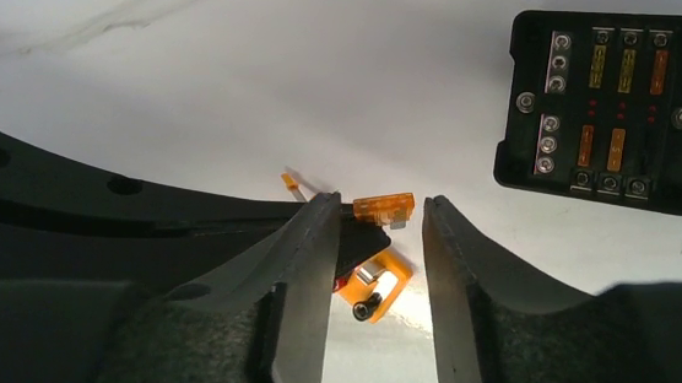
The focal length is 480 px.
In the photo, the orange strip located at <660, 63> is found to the right of the gripper.
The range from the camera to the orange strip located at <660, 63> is 20.9cm.
